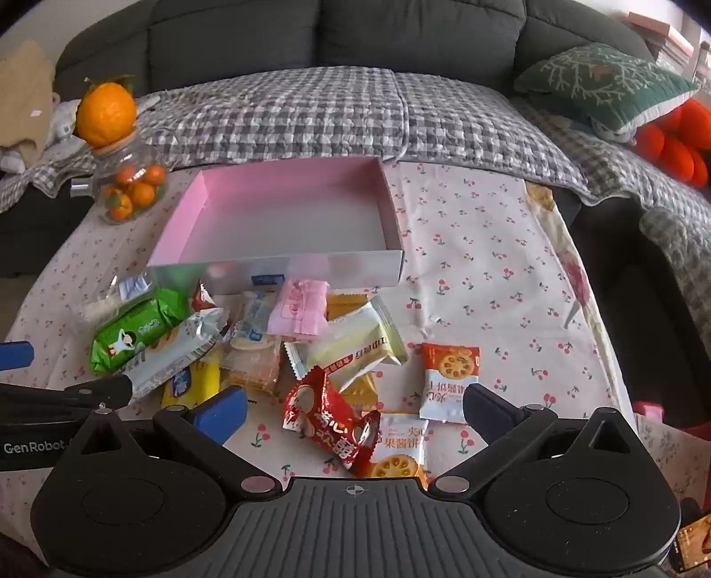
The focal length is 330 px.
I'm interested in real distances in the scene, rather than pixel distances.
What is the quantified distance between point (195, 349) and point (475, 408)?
0.201m

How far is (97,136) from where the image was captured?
30.9 centimetres

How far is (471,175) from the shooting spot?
1.477 ft

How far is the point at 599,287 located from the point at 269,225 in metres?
0.614

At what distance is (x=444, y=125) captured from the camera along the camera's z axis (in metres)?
0.458

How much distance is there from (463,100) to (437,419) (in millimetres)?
653

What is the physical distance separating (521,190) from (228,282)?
0.429m

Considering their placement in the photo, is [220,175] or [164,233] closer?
[164,233]

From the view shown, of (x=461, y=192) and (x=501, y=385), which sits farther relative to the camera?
(x=461, y=192)

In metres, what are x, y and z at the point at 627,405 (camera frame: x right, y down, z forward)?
(0.265, 0.096, 0.233)

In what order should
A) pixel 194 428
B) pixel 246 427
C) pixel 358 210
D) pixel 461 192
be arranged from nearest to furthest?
1. pixel 194 428
2. pixel 246 427
3. pixel 358 210
4. pixel 461 192

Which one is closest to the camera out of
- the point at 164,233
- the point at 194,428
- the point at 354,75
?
the point at 194,428

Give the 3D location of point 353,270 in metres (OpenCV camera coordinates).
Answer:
(-0.002, -0.034, 0.300)

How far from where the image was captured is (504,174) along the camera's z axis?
0.452 meters

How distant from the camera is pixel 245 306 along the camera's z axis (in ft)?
0.850

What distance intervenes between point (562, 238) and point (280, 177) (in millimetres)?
393

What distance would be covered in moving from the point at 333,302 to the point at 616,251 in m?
0.568

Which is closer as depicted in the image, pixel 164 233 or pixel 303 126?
pixel 164 233

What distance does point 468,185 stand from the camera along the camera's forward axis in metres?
0.447

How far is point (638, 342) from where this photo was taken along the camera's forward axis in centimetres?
42.0

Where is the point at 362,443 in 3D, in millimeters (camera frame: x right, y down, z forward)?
(4, 87, 201)

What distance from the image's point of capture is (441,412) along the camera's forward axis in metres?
0.229

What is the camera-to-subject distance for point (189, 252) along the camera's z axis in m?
0.354
